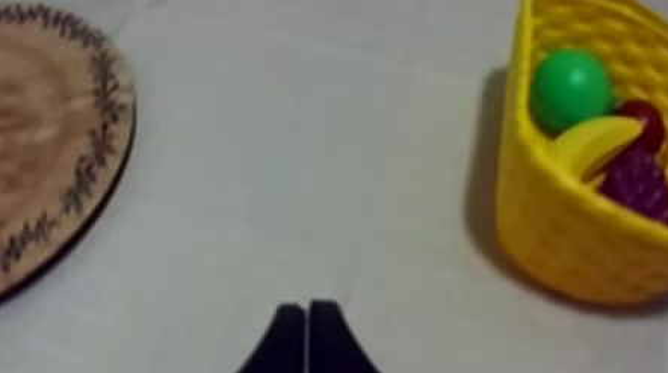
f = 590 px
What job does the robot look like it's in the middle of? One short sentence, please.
It seems to be moving toy fruit between a basket and a round wooden board.
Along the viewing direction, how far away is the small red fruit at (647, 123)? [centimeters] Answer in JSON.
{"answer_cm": 38.9}
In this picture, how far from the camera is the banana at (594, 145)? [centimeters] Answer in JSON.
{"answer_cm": 37.7}
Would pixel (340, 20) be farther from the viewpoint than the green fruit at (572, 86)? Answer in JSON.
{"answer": true}
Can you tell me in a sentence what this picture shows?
A dark two-fingered gripper hovers over a pale surface, with a yellow basket of colorful fruit on the right and a round wooden piece with a dark leafy border on the left.
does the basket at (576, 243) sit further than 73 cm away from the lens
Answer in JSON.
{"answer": false}
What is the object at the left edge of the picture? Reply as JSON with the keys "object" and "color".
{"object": "round wooden board or plate with a leafy pattern around its rim", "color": "light brown"}
